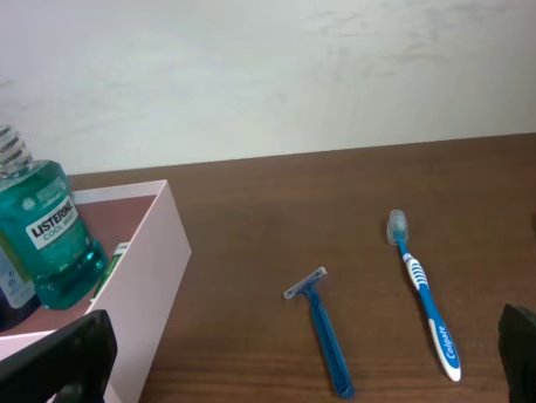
### Which direction and how far sideways to align the fingertips with the bottle @ column 27, row 205 (mm)?
233 to the left

### Work out how far left or right the toothbrush @ column 397, row 220 is from the claw. I need it in mm.
102 to the right

### Question for the scene: gripper goes 100 mm ahead in its facing direction — is the toothbrush @ column 397, row 220 still beyond it? True or false?
true

### Moving forward 100 mm along where it's aimed, does the hand stay short of the bottle @ column 27, row 205? True or false?
true

